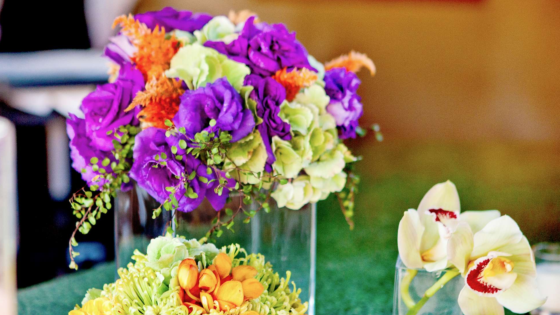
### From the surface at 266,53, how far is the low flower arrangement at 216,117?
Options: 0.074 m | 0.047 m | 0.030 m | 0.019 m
0.074 m

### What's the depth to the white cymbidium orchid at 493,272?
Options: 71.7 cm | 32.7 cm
71.7 cm

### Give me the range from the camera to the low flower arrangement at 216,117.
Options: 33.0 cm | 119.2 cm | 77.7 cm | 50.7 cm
77.7 cm

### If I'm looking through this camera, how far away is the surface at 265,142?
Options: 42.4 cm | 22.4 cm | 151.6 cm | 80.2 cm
80.2 cm

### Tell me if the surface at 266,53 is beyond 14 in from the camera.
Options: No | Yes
Yes

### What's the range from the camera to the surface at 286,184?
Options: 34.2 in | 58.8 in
34.2 in

